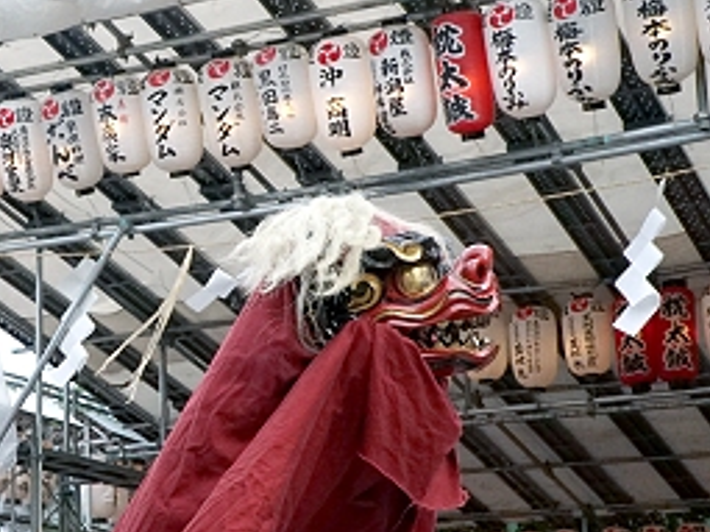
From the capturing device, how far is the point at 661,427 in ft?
47.0

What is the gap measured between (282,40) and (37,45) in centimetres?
145

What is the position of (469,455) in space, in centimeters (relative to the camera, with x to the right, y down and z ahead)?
(98, 166, 1513)

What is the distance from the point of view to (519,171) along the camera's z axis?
8825 mm

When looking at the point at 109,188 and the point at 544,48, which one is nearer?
the point at 544,48

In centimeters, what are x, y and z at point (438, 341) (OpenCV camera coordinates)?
(18, 17, 388)

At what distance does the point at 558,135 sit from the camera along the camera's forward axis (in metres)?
10.3

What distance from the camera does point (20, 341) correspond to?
13.0 meters

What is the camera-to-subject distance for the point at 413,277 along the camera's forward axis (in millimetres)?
3827

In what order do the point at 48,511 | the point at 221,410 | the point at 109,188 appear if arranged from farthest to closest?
1. the point at 48,511
2. the point at 109,188
3. the point at 221,410

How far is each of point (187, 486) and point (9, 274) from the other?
8798 mm

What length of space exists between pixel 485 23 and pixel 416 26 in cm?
38

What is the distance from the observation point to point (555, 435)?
14.6 meters

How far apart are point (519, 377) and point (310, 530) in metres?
8.98

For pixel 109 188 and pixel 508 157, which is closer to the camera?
pixel 508 157

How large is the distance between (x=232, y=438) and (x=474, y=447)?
444 inches

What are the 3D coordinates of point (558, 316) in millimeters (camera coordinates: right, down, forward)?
(1429, 366, 12570)

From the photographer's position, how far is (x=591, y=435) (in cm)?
1458

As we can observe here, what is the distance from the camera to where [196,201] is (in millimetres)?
10897

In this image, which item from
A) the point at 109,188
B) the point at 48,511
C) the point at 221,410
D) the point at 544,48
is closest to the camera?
the point at 221,410

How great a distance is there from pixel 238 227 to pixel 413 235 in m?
7.40

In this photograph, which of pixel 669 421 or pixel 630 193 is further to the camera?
pixel 669 421

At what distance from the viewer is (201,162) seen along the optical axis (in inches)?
399
